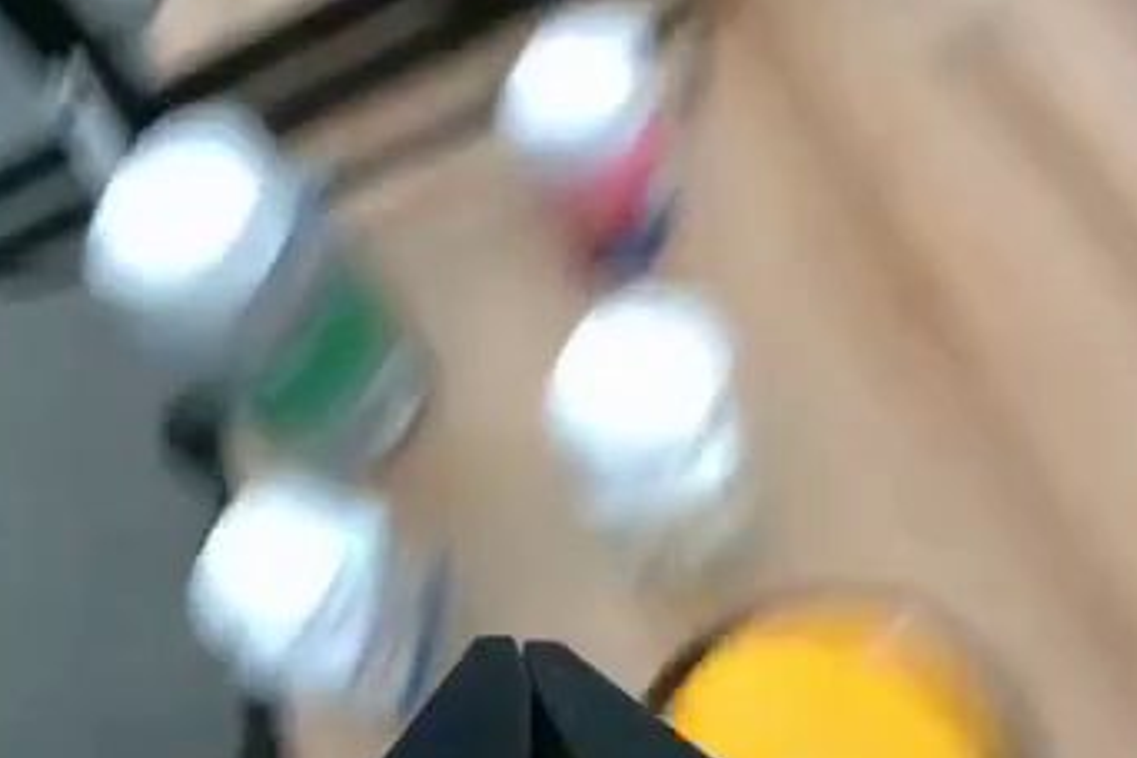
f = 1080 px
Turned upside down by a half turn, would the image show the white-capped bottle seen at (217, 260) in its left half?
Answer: no
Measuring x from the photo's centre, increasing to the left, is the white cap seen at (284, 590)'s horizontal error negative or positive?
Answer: positive
